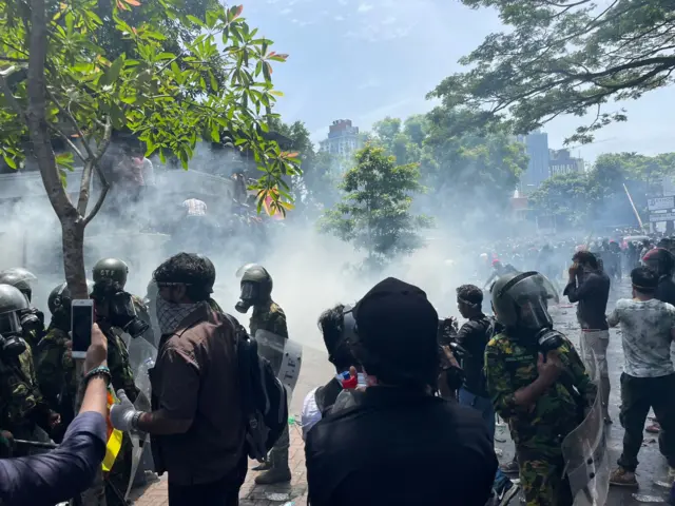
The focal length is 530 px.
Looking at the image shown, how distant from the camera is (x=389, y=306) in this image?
1520 millimetres

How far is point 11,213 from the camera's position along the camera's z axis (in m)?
12.0

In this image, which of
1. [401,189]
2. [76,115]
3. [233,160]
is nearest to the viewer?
[76,115]

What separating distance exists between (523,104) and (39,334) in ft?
30.6

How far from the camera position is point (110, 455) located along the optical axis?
2.73 metres

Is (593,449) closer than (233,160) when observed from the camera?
Yes

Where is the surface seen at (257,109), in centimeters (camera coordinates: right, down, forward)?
(-56, -101, 373)

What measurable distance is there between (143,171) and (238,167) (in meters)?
8.77

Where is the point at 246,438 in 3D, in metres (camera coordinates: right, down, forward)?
(-0.46, 0.93, 2.68)

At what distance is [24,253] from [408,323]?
38.1 ft

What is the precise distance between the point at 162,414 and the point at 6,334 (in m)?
1.33

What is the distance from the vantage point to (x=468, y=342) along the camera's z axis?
4273 millimetres

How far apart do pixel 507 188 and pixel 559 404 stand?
45.7 metres

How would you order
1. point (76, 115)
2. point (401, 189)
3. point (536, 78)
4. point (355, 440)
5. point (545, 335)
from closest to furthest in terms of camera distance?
point (355, 440), point (545, 335), point (76, 115), point (536, 78), point (401, 189)

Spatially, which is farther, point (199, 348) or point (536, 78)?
point (536, 78)

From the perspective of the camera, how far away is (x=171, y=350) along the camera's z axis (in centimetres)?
239

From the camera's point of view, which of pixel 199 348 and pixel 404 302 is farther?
pixel 199 348

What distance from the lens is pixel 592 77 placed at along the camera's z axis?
9.55 meters

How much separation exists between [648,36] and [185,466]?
9766 millimetres

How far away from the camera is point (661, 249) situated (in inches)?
244

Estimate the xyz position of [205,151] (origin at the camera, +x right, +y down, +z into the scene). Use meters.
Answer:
(-5.44, -4.18, 21.94)

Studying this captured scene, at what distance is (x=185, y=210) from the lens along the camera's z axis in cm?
1652

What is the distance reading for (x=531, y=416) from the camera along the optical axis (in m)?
3.01
